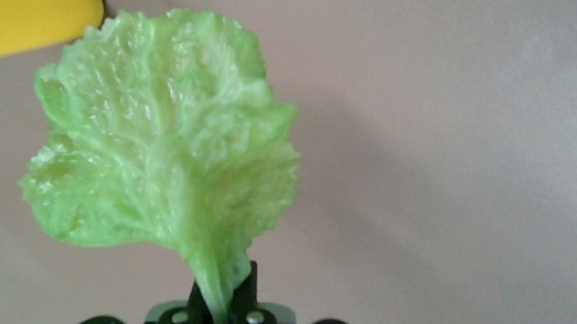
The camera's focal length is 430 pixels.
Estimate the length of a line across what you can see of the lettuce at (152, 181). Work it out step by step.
Actual size ≈ 9.3 cm
Opposite edges: (45, 145), (275, 223)
Size in the image = √((275 − 45)² + (223 − 145)²) = 243 px
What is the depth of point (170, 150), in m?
0.144
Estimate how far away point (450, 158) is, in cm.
30.8
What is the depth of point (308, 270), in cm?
36.5
